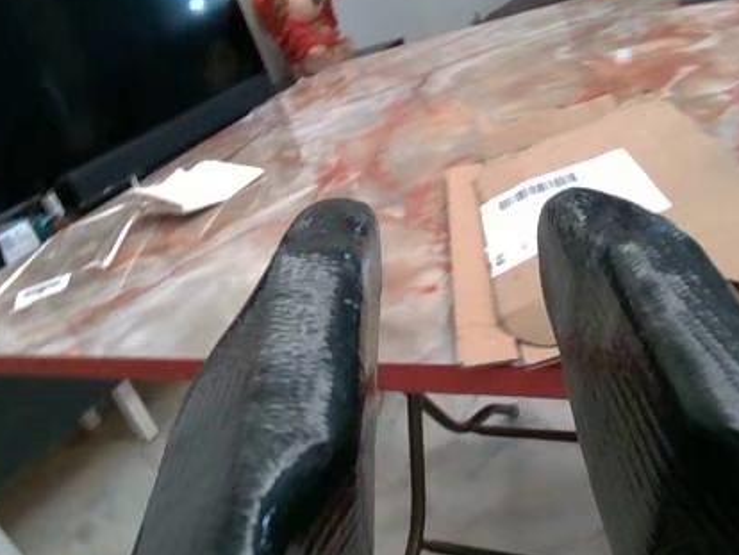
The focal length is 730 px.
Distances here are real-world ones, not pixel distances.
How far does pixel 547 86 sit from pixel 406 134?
0.14m

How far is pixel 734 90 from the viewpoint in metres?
0.50

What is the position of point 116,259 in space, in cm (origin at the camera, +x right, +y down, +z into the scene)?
(-22.1, -1.6, 64.6)

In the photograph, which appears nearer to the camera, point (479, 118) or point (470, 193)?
point (470, 193)

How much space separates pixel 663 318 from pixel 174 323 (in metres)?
0.44

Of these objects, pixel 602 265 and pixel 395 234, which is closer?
pixel 602 265

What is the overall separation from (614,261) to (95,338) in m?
0.48

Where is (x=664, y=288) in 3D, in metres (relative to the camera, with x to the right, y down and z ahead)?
(0.027, 0.001, 0.065)

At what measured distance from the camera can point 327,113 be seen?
0.91m

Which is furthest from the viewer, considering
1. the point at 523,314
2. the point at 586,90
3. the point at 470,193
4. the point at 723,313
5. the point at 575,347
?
the point at 586,90

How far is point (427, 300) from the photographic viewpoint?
1.271 feet

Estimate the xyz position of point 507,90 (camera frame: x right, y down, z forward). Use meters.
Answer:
(0.138, -0.187, 0.719)

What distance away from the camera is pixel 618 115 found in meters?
0.49

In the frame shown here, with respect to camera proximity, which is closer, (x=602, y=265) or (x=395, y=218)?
(x=602, y=265)

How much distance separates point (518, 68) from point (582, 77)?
5.14 inches

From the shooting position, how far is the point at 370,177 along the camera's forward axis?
1.994 ft

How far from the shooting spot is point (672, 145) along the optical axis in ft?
1.36

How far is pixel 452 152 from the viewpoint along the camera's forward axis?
594mm

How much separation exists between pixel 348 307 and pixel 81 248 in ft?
2.34

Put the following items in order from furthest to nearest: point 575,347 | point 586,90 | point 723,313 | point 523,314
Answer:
point 586,90 > point 523,314 > point 575,347 > point 723,313

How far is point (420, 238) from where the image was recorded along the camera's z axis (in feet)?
1.51

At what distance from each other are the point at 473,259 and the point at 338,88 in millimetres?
706

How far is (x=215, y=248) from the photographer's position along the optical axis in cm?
58.4
